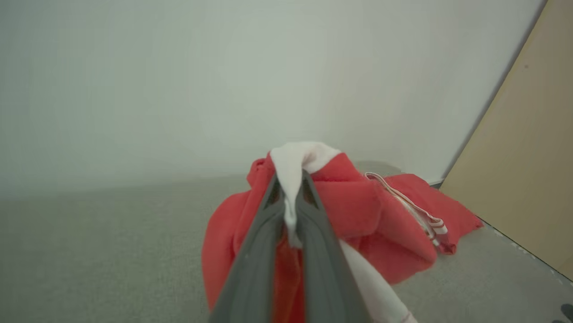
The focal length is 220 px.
| direct distance the spot at [476, 76]–the spot at [147, 140] (mm) | 1203 |
| depth to the spot at [181, 173] (mm) | 490 |
| Euclidean the spot at [181, 173]–the spot at [203, 102] (mm) | 170 |
| the spot at [147, 140] depth estimate (mm) | 425 |
| farther target (the spot at [55, 270], the spot at [476, 76]) | spot at [476, 76] |
